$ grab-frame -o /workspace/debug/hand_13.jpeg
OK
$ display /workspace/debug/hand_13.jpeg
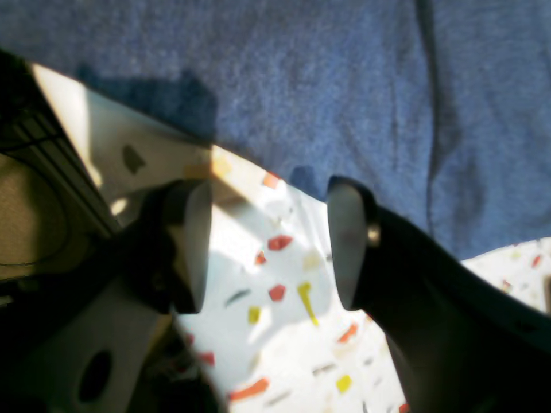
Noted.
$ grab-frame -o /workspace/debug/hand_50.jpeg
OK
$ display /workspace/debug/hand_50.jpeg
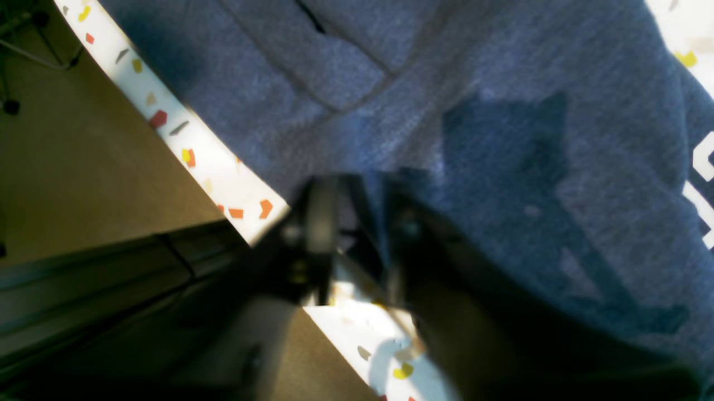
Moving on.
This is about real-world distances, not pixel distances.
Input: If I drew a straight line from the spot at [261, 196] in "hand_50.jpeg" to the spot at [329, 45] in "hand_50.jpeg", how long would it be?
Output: About 3.5 in, straight-line.
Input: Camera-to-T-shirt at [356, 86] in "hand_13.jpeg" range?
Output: Looks like 5.3 in.
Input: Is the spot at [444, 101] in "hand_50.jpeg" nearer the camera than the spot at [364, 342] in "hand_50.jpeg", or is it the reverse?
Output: The spot at [444, 101] in "hand_50.jpeg", by the look of it.
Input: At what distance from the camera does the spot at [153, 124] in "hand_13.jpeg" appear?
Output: It's 4.3 in away.
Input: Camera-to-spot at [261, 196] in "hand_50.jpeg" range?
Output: 6.9 in, roughly.
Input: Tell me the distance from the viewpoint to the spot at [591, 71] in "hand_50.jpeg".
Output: It's about 4.6 in away.
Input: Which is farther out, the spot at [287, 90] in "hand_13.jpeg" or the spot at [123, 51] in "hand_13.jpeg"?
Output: The more distant is the spot at [287, 90] in "hand_13.jpeg".
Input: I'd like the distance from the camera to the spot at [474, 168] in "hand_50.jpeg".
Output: I'd say 4.8 in.
